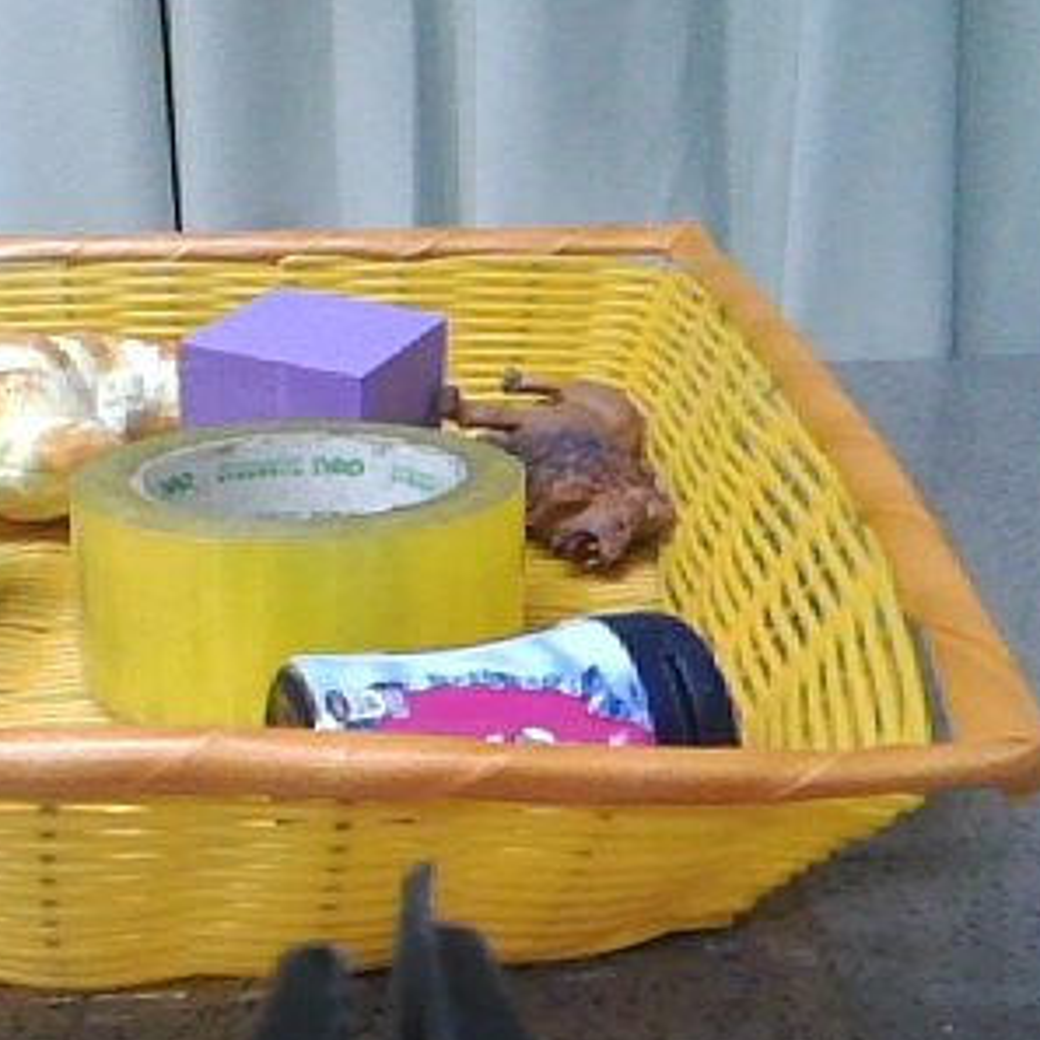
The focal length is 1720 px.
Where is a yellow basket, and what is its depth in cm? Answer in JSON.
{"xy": [124, 835], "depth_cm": 26.6}
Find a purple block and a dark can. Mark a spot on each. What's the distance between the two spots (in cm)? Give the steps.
Purple block: at (313, 351), depth ~ 48.8 cm
Dark can: at (502, 688), depth ~ 30.6 cm
Offset in the image plane ~ 9.4 cm
Depth offset = 48.8 - 30.6 = 18.2 cm
Total distance = sqrt(offset in the image plane**2 + depth offset**2) = sqrt(9.4**2 + 18.2**2) = 20.5 cm
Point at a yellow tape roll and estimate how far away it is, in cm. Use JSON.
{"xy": [299, 565], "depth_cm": 37.0}
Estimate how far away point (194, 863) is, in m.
0.272
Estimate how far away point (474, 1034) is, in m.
0.097
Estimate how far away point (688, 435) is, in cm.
50.8
